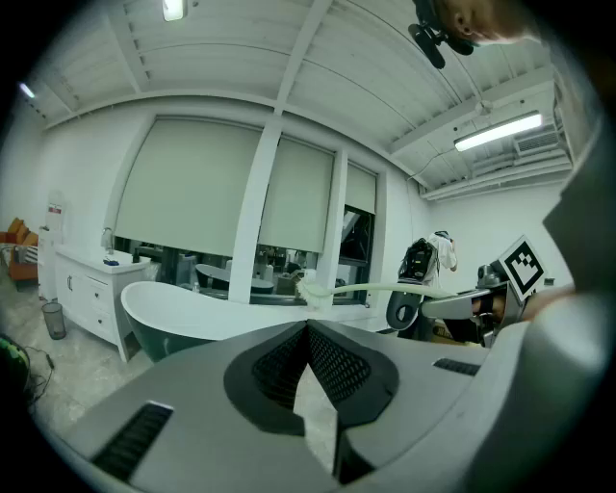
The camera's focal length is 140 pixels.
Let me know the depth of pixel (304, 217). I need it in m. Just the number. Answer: 1.66
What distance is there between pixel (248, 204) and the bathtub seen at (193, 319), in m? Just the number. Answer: 1.15
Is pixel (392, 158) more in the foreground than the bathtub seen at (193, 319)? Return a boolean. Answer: False
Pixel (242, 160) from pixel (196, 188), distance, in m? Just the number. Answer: 0.57
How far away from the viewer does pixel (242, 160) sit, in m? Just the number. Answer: 1.38
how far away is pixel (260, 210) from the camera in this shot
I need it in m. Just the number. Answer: 1.35
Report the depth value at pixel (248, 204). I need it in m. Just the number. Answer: 1.31
